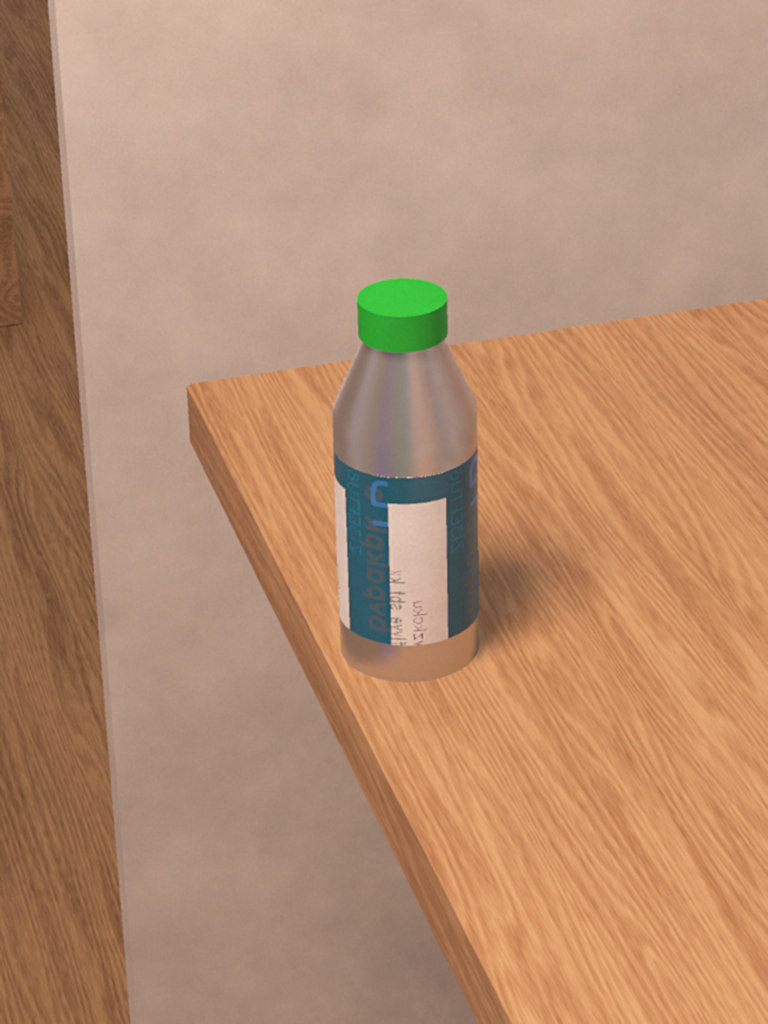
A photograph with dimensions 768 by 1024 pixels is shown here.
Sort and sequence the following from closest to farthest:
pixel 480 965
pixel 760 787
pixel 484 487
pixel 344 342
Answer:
pixel 480 965
pixel 760 787
pixel 484 487
pixel 344 342

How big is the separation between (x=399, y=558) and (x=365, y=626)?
0.107ft

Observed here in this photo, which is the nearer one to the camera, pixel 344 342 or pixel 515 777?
pixel 515 777

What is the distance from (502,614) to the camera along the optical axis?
3.556ft

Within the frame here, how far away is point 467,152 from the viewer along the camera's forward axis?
57.62 inches

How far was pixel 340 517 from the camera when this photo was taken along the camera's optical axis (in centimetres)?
103.1

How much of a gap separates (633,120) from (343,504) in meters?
0.511

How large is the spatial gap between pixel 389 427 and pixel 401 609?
0.226 ft

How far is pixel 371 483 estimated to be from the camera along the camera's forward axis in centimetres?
101.1

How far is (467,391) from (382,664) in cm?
10.2

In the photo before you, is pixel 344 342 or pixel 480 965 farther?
pixel 344 342

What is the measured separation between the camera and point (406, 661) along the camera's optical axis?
104.2 centimetres

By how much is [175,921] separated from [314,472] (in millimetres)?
517

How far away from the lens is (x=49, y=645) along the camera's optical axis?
109.24 inches

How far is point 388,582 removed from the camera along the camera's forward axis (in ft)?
3.370

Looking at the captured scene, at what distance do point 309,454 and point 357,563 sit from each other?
0.552 feet

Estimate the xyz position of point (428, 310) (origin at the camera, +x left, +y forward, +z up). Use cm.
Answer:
(-1.5, 99.2, 6.6)

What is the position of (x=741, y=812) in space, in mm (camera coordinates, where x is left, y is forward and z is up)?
(-115, 974, -97)

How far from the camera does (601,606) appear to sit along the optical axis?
108.7cm

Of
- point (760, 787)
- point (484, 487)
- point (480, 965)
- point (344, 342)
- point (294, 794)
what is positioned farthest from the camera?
point (294, 794)

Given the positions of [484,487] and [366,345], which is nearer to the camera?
[366,345]

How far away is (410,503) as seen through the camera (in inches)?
39.81

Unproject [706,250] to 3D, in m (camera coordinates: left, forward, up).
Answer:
(-0.163, 1.527, 0.132)
